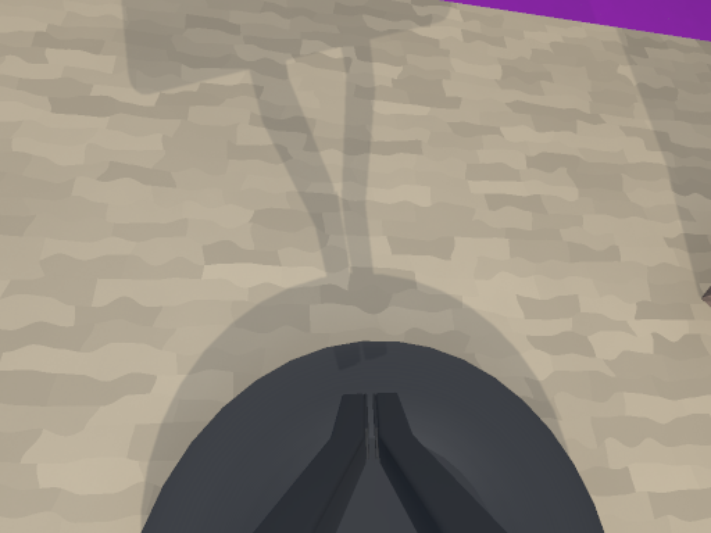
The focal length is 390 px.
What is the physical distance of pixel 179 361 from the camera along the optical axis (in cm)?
14.9

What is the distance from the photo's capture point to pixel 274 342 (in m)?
0.157

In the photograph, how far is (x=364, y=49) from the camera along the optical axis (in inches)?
8.87

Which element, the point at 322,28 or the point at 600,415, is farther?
the point at 322,28

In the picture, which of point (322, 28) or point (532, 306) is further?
point (322, 28)

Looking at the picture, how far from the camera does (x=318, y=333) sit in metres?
0.161

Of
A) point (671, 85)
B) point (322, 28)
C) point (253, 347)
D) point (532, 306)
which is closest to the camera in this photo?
point (253, 347)

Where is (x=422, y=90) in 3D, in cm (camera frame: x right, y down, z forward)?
(3.8, -10.0, 22.0)

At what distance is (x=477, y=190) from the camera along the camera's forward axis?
200 mm

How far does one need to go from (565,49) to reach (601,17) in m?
1.594

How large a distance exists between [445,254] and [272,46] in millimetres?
150

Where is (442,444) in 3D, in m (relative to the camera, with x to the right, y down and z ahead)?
(0.033, 0.068, 0.147)

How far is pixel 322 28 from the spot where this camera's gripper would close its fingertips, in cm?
21.1

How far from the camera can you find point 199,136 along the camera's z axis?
0.187 metres

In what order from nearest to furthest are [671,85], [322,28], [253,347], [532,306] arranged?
[253,347]
[532,306]
[322,28]
[671,85]

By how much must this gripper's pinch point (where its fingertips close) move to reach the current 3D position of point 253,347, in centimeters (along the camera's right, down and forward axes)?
(-4.6, -1.5, 2.5)

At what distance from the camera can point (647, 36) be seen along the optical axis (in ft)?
0.893

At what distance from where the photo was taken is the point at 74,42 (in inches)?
7.70

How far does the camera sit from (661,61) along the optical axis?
264 millimetres

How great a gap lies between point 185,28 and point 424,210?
0.534 feet

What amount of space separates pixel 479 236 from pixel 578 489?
110 millimetres

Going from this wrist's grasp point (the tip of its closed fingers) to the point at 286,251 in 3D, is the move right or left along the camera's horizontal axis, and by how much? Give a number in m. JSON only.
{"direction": "left", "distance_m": 0.036}

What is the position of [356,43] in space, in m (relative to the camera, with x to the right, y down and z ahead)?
(0.000, -0.130, 0.226)

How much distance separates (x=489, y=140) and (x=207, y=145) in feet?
0.486
